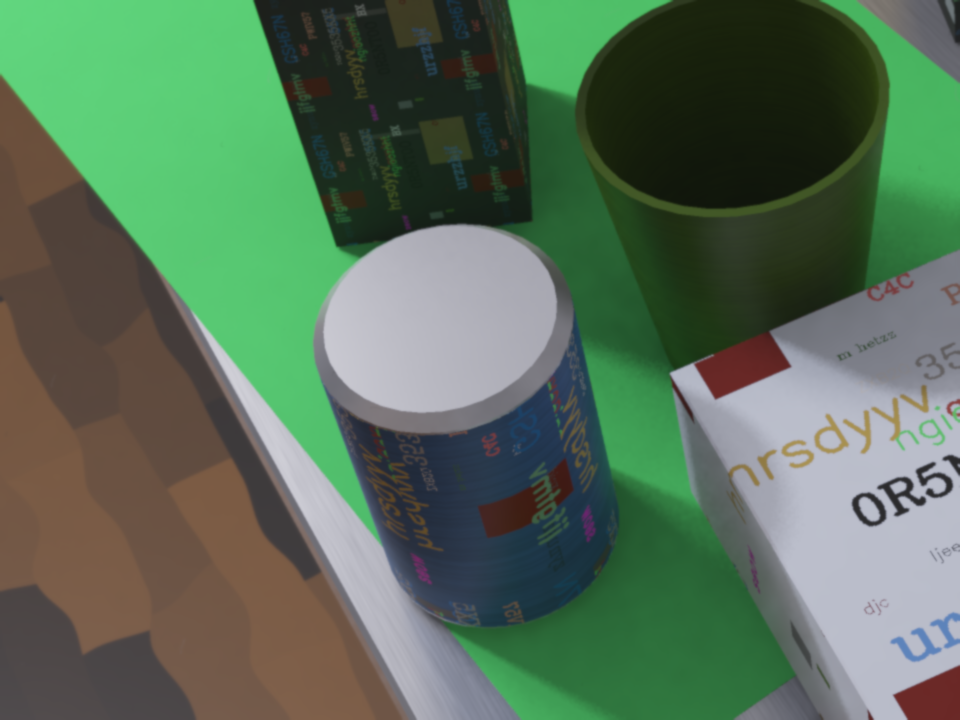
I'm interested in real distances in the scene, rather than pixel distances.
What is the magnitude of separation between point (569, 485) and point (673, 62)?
14.2 centimetres

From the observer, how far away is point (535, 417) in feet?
2.15

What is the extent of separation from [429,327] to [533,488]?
0.181 ft

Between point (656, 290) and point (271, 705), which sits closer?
point (656, 290)

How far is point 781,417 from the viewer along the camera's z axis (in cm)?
68.3

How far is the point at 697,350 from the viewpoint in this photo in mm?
745

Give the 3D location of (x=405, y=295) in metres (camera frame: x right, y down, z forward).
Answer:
(-0.021, -0.018, 0.673)

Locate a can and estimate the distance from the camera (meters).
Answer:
(471,423), 0.646 meters

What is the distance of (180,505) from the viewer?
1.84m

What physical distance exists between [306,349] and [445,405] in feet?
0.57

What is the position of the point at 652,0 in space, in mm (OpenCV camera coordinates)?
(64, -133, 885)

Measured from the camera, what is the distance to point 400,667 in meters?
0.73

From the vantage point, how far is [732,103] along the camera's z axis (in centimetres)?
75.5

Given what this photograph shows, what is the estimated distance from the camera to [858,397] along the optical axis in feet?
2.24

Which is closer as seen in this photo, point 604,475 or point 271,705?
point 604,475

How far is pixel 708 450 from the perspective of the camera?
2.269 ft

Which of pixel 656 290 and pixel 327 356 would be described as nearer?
pixel 327 356

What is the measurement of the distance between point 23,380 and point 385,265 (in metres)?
1.31
